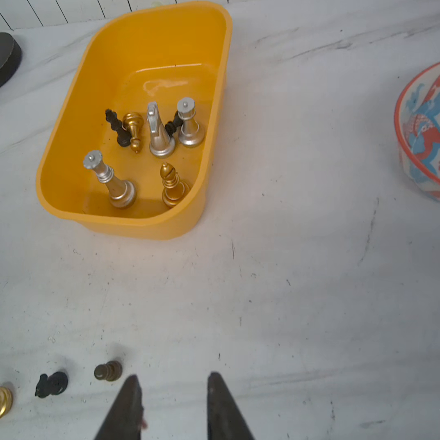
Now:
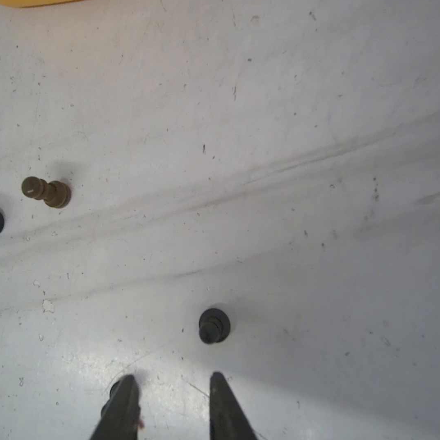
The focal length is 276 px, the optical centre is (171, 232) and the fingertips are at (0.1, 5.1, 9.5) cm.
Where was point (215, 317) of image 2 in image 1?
out of view
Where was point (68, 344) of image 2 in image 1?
out of view
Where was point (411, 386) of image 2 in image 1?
out of view
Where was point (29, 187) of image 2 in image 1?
[100, 373]
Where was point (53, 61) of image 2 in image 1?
[120, 270]
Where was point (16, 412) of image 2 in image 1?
out of view
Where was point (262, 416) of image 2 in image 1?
out of view
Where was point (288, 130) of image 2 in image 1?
[275, 355]
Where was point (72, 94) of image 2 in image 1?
[131, 296]
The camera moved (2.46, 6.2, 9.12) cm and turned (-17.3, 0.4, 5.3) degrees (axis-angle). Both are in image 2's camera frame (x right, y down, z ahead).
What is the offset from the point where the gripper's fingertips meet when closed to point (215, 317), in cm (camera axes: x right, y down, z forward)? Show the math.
In image 1: out of view, so can't triangulate
Depth by eye ≈ 13.6 cm
Right of the camera ≈ 2.2 cm
Down from the camera ≈ 3.9 cm
Offset = (right, down, depth) - fingertips = (2.2, 3.9, 13.6) - (0.1, 5.1, 9.5) = (2.1, -1.2, 4.1) cm
Would the fingertips close on that exact spot? no
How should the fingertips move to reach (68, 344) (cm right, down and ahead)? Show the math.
In image 1: out of view, so can't triangulate
Depth by eye ≈ 16.4 cm
Right of the camera ≈ -6.1 cm
Down from the camera ≈ 6.2 cm
Offset = (right, down, depth) - fingertips = (-6.1, 6.2, 16.4) - (0.1, 5.1, 9.5) = (-6.2, 1.1, 6.9) cm
Would the fingertips close on that exact spot? no
